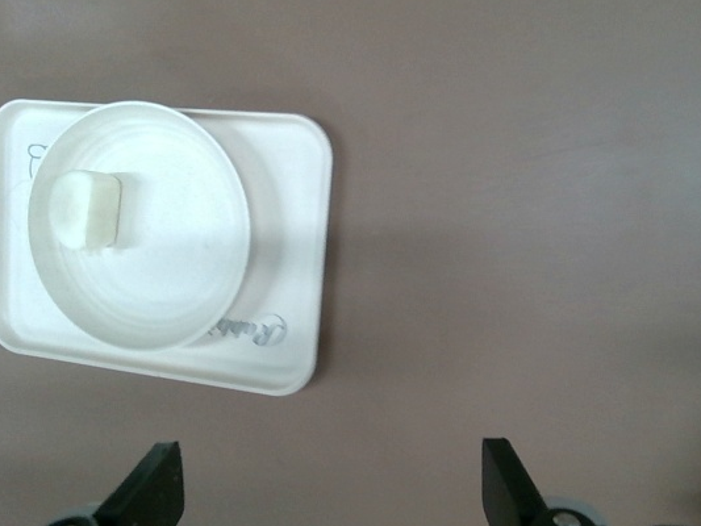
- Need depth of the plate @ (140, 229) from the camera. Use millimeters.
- 426 millimeters
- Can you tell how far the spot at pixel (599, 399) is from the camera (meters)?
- 0.363 meters
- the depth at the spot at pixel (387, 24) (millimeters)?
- 373 millimeters
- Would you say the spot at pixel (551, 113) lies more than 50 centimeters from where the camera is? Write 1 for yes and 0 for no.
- 0
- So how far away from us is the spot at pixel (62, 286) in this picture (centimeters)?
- 43.8 centimeters
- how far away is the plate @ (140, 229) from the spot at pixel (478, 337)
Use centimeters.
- 28.6 centimeters
